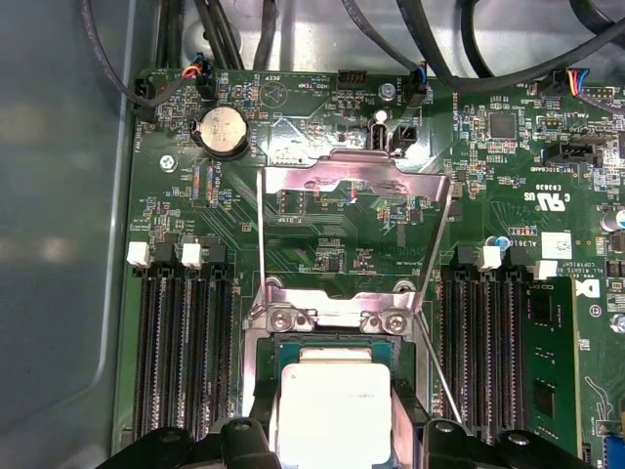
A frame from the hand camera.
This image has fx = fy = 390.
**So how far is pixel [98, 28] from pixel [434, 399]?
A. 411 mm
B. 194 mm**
B.

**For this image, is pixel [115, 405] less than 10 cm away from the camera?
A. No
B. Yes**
A.

